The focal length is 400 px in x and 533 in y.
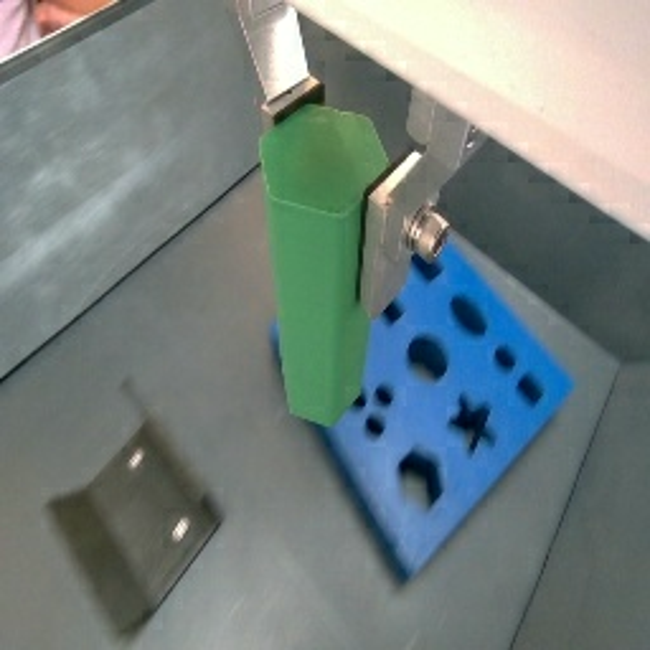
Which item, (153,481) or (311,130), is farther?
(153,481)

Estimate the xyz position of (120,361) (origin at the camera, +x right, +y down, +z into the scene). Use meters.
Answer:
(-0.232, 0.033, 0.463)

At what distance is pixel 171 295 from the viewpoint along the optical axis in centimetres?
50.4

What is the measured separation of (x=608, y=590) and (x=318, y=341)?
13.56 inches

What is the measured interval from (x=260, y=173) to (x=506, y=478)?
449mm

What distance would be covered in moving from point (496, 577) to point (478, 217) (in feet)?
1.06

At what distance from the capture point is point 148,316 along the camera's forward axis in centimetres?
49.1

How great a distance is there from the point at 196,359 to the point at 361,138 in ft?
1.27

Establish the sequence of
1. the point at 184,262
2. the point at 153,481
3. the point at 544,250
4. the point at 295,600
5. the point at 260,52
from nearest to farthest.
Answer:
1. the point at 260,52
2. the point at 295,600
3. the point at 153,481
4. the point at 544,250
5. the point at 184,262

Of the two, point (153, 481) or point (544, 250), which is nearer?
point (153, 481)

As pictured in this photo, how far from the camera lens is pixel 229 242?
542 millimetres

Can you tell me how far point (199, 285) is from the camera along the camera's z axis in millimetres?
511

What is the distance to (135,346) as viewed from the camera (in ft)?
1.55

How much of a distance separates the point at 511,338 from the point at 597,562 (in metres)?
0.17

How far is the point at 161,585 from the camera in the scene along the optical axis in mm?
360

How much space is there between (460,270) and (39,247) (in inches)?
19.50

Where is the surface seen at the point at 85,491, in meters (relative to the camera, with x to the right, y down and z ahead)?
(-0.232, 0.124, 0.391)

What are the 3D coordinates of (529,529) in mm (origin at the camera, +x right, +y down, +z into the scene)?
(211, 153, 391)

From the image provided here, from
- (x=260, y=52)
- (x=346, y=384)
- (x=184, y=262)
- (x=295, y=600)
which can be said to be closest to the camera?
(x=260, y=52)

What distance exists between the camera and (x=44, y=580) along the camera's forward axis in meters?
0.37

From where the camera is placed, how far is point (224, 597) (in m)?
0.36

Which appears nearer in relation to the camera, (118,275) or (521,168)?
(521,168)

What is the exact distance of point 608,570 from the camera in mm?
336
